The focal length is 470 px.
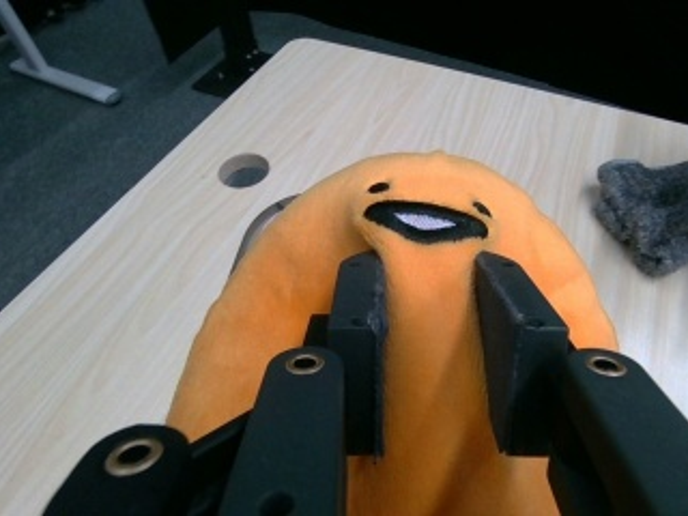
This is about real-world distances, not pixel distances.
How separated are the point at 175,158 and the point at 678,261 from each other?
468 millimetres

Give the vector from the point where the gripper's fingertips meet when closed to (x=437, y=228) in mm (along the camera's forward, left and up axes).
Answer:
(1, -3, 15)

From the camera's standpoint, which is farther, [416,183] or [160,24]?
[160,24]

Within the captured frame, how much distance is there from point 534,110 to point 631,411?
507 millimetres

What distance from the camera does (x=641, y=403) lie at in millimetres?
59

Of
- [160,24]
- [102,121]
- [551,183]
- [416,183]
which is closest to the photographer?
[416,183]

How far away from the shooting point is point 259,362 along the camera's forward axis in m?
0.110

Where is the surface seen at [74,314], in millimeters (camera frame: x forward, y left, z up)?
(381, 209, -44)

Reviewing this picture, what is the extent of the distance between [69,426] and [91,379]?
3.3cm

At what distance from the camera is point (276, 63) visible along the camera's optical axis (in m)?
0.585

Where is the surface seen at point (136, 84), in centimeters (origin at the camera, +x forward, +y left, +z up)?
(179.9, 76.6, 64.4)

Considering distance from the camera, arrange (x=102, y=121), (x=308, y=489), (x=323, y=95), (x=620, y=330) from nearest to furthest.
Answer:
(x=308, y=489), (x=620, y=330), (x=323, y=95), (x=102, y=121)

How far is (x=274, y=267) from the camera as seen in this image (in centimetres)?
12.8

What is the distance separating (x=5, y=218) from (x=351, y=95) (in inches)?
51.99

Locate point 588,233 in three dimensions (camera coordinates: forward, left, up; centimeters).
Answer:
(39.1, -21.4, 2.2)

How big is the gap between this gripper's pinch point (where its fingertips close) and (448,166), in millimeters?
41

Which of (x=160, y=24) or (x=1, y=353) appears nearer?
(x=1, y=353)

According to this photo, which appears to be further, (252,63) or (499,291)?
(252,63)

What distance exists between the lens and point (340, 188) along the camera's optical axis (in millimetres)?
133

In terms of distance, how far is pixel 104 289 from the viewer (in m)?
0.393

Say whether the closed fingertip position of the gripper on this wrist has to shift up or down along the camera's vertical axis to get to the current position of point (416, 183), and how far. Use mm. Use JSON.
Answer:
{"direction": "up", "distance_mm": 28}

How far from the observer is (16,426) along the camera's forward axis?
0.329 meters

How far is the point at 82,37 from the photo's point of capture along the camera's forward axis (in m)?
2.053

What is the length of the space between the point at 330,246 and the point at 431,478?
2.43 inches

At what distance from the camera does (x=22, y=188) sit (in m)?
1.495

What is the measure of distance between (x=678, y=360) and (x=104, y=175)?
1.574 metres

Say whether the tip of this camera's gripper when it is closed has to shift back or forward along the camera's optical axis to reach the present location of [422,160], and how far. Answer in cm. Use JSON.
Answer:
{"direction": "forward", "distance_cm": 2.3}
